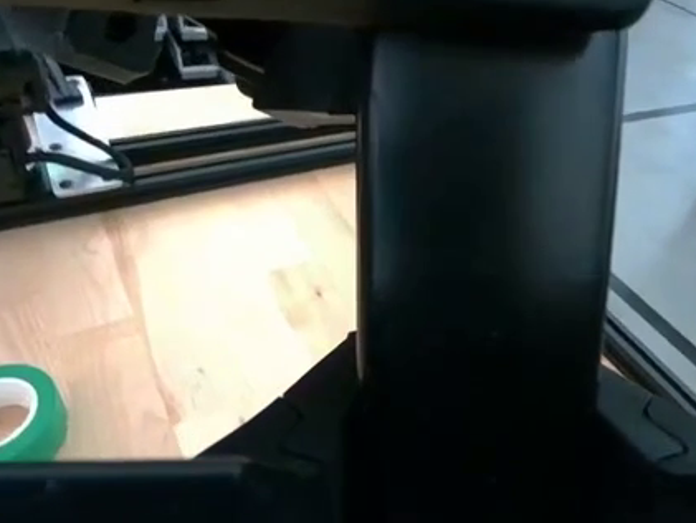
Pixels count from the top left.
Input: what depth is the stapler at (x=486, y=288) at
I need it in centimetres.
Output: 6.8 centimetres
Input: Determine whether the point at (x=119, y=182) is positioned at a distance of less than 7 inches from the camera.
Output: no
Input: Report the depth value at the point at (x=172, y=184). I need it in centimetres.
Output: 46.9 centimetres
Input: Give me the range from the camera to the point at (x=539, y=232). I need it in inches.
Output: 2.6 inches
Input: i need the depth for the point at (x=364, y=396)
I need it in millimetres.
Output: 77 millimetres
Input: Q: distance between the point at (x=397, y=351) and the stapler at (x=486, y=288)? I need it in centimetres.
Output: 1.4 centimetres
